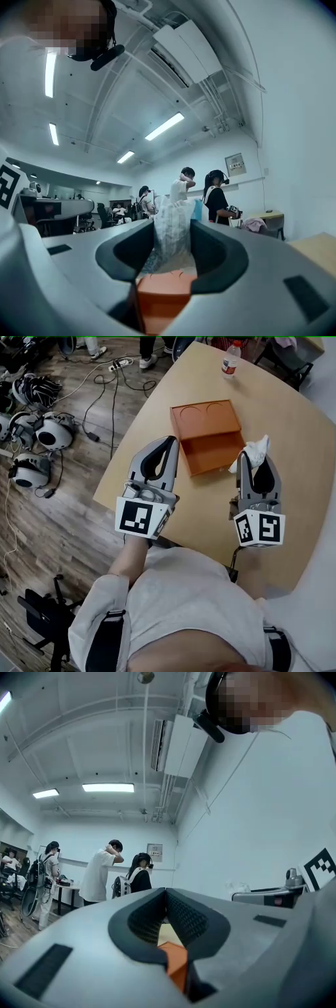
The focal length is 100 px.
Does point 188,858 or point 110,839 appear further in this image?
point 110,839

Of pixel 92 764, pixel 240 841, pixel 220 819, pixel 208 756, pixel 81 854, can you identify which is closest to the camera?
pixel 240 841

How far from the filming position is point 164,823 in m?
3.334

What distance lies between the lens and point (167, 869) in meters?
2.766

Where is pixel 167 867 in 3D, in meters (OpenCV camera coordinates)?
(-0.027, 0.779, 2.772)

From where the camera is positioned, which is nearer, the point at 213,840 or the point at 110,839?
the point at 213,840

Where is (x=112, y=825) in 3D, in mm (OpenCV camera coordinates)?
(-1811, -463, 2971)

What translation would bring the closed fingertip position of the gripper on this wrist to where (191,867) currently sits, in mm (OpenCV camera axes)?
(444, 485, 1739)

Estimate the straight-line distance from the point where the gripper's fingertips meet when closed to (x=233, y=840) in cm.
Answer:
103.3

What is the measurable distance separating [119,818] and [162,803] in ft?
5.172

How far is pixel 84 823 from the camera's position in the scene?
281.5 cm

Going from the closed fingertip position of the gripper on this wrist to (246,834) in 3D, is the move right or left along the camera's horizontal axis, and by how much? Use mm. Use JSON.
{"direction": "right", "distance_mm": 686}

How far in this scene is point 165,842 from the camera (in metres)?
3.064

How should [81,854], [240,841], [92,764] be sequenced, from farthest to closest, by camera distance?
[81,854] > [92,764] > [240,841]

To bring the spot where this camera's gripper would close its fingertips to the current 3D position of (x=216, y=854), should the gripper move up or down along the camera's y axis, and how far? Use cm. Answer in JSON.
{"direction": "down", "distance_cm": 13.2}

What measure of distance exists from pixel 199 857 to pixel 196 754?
169.4 cm

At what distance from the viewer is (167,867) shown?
2773mm

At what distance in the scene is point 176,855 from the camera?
113.71 inches

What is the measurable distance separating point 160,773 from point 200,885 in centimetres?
247.8

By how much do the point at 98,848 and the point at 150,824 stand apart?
1822 mm

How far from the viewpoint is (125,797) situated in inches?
102.55

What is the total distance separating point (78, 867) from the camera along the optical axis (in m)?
2.376

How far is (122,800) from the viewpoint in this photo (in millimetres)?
2707

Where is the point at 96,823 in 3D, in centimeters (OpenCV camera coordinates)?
(-240.7, -56.9, 290.1)

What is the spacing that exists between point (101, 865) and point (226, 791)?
5.743 ft

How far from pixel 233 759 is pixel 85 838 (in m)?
4.008

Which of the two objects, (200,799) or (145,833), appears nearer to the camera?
(200,799)
